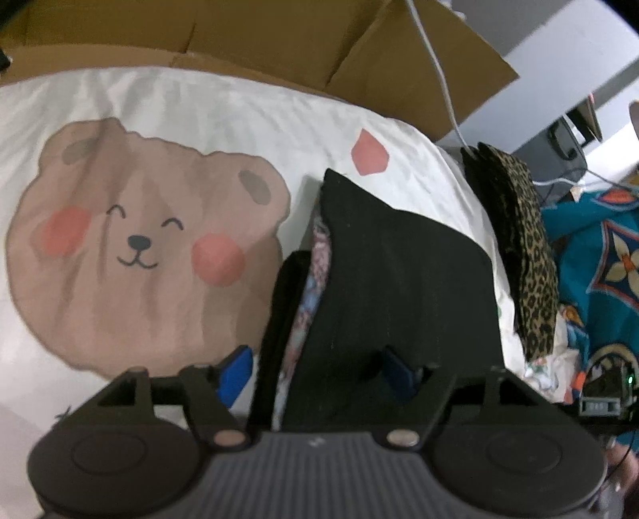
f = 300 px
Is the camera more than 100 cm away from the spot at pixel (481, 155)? no
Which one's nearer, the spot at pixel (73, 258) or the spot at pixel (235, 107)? spot at pixel (73, 258)
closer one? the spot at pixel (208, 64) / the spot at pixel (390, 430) spot at pixel (390, 430)
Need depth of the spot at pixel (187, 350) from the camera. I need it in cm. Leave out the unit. 14.9
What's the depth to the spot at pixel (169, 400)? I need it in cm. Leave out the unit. 8.4
